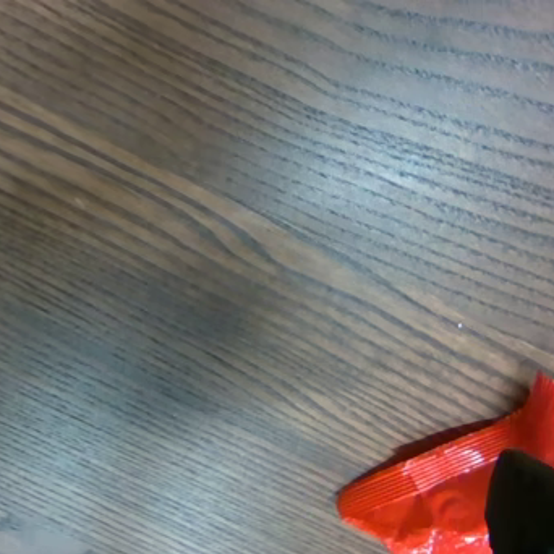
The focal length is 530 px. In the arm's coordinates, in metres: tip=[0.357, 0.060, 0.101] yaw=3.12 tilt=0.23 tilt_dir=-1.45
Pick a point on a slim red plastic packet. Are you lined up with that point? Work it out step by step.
Slim red plastic packet: at (417, 504)
Where the gripper would land: (209, 317)
Offset right in the image ≈ 0.087 m
Offset up in the image ≈ -0.079 m
Image right, in the arm's axes = (cos(yaw), sin(yaw)) = (cos(3.12), sin(3.12)) = (-1.000, 0.022)
Image up, in the arm's axes = (-sin(yaw), cos(yaw)) = (-0.022, -1.000)
Move = offset right × image right + offset up × image up = 0.087 × (-1.000, 0.022) + (-0.079) × (-0.022, -1.000) = (-0.085, 0.081) m
New position = tip + move = (0.357, 0.060) + (-0.085, 0.081) = (0.272, 0.141) m
Distance to move = √((-0.085)² + 0.081²) = 0.117 m
Lined up (within 0.02 m)? 0.117 ≥ 0.02, so no
